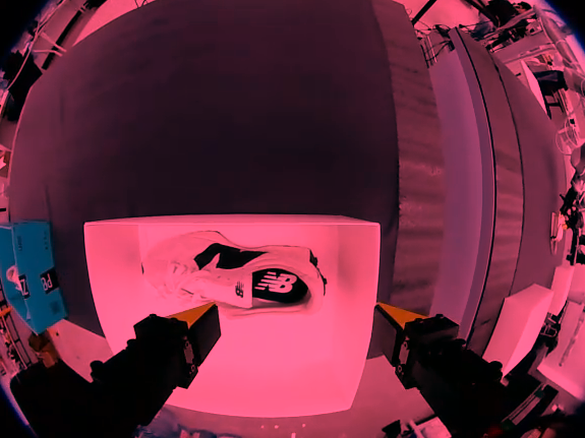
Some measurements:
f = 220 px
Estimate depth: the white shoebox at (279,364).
36.1 centimeters
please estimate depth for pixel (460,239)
41.5 centimeters
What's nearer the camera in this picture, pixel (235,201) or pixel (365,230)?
pixel (365,230)
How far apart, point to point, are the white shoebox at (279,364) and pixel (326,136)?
44.1 centimeters
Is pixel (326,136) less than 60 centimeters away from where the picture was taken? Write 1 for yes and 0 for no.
1
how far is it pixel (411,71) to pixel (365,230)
41.3 centimeters
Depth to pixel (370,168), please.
35.5 centimeters
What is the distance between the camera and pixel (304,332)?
36.2 centimeters
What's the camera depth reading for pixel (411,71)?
35.1 centimeters
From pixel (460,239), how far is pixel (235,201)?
52.1 centimeters
